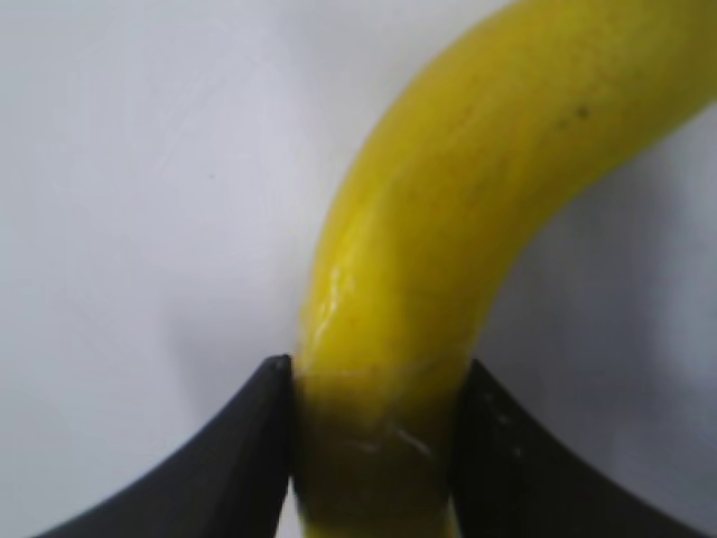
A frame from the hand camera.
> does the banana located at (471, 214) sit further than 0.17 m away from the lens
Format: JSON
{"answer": false}
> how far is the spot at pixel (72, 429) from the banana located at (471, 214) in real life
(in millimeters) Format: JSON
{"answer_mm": 149}
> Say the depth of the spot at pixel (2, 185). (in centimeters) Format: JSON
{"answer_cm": 14.7}
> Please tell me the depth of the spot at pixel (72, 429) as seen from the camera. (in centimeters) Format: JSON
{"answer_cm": 16.8}
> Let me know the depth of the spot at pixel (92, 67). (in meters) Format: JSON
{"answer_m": 0.132}
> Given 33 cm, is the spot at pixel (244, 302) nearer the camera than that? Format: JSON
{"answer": true}
